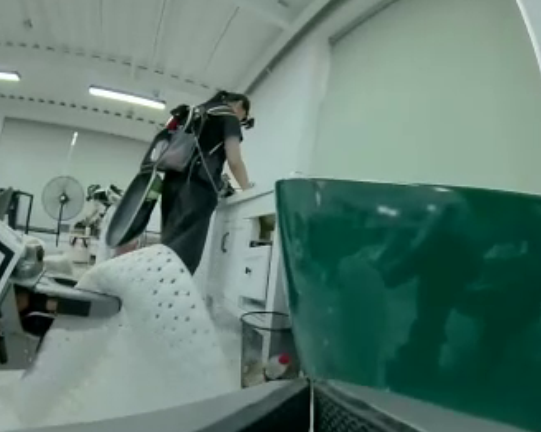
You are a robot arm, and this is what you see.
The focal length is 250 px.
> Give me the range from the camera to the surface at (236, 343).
~122.7 cm
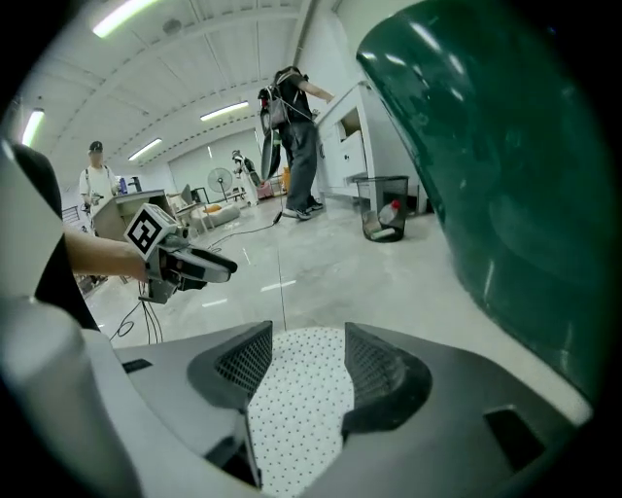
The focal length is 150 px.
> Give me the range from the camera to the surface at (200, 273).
~20.0 cm
